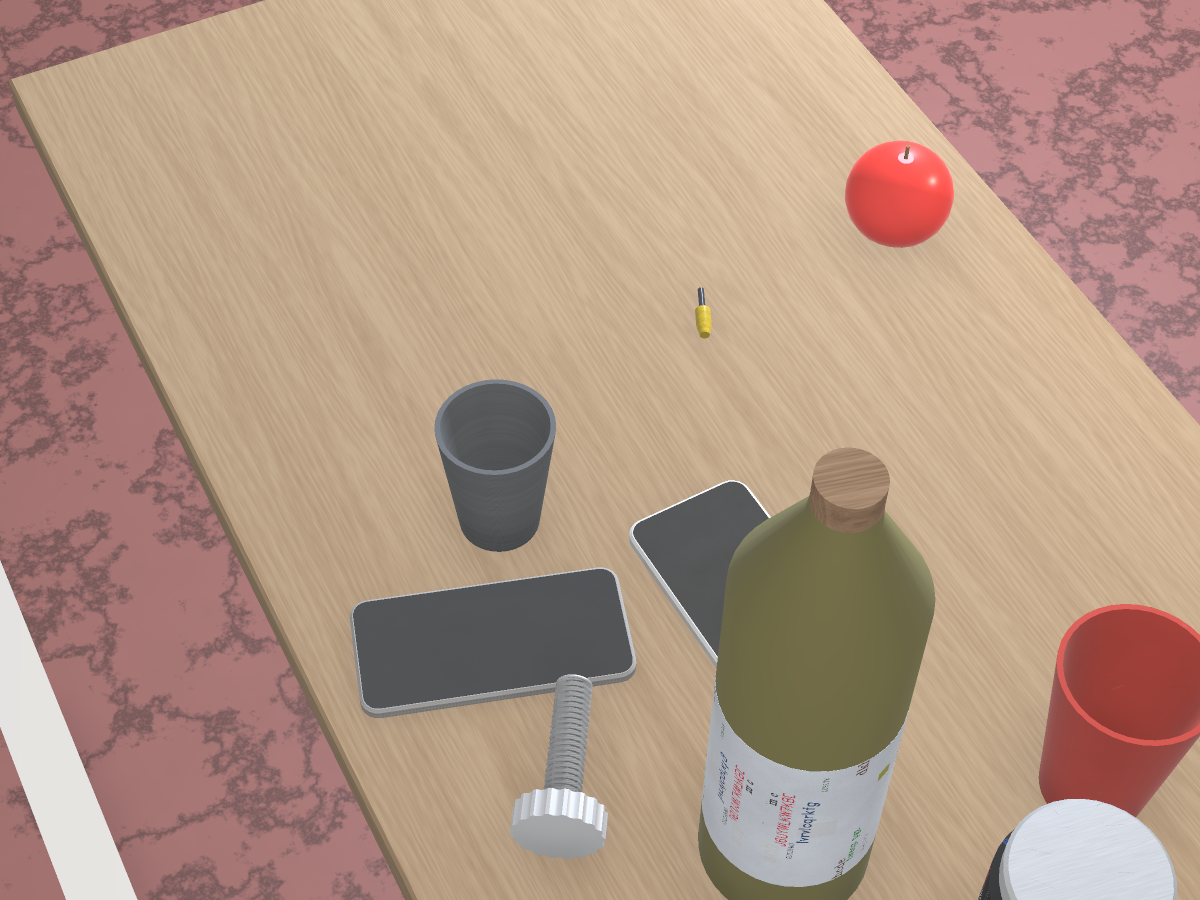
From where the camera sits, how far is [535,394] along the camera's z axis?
109.7 centimetres

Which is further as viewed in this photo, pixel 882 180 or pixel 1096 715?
pixel 882 180

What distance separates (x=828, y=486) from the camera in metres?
0.78

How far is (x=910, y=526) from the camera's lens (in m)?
1.15

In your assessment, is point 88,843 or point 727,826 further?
point 727,826

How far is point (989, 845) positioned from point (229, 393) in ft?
1.69

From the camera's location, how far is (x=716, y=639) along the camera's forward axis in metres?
1.09

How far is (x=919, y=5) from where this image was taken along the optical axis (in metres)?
2.60

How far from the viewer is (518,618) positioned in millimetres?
1100

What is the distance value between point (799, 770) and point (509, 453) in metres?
0.33

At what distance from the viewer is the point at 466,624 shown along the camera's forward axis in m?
1.10

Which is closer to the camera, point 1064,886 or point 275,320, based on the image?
point 1064,886

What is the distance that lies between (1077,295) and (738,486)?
0.27 m

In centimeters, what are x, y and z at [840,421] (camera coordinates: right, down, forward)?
(14.4, -1.7, 119.8)

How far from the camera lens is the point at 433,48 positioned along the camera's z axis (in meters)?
1.40

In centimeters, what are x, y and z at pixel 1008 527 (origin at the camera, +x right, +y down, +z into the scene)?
(23.4, 4.4, 115.2)

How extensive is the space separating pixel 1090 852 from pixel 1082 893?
0.02 metres
